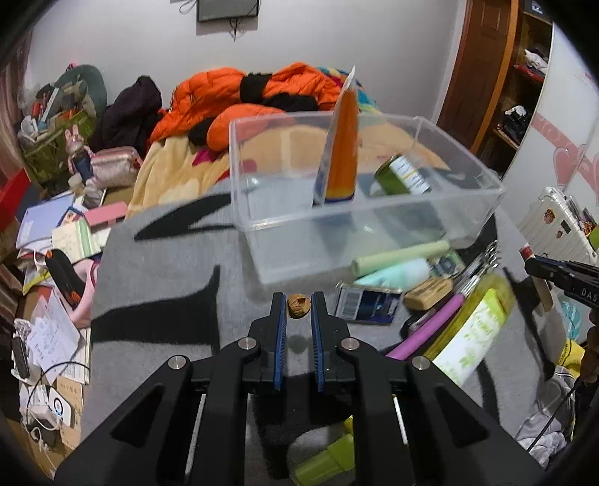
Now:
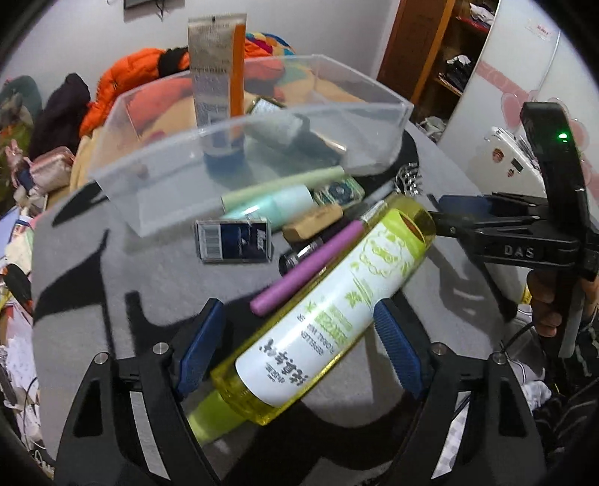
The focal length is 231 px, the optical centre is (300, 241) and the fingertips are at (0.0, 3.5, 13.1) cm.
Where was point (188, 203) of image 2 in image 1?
[312, 258]
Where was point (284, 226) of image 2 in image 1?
[406, 294]
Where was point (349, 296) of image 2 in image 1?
[461, 360]
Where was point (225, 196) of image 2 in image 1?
[358, 260]
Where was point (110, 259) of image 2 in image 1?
[227, 301]
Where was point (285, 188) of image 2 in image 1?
[408, 259]
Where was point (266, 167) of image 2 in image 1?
[386, 235]
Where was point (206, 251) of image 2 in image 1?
[342, 311]
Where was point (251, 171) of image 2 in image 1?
[375, 237]
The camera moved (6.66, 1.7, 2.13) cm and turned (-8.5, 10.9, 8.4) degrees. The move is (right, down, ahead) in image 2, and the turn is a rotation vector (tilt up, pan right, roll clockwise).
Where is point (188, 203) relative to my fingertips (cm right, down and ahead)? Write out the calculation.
In image 1: (312, 258)
Lens distortion: too large to triangulate
Estimated depth ≈ 15.5 cm
Right of the camera ≈ -8.3 cm
Down from the camera ≈ -2.8 cm
Offset = (right, down, depth) − fingertips = (-8.3, -2.8, 15.5) − (0.0, 3.5, 13.1) = (-8.3, -6.3, 2.4) cm
Between the fingers? no
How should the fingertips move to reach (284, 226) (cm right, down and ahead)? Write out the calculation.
In image 1: (406, 294)
Lens distortion: too large to triangulate
Estimated depth ≈ 15.9 cm
Right of the camera = (x − centre x) × depth ÷ focal length = (284 − 300) × 15.9 ÷ 231 = -1.1 cm
Down from the camera = (y − centre y) × depth ÷ focal length = (226 − 241) × 15.9 ÷ 231 = -1.0 cm
Offset = (right, down, depth) − fingertips = (-1.1, -1.0, 15.9) − (0.0, 3.5, 13.1) = (-1.1, -4.5, 2.8) cm
Between the fingers? no
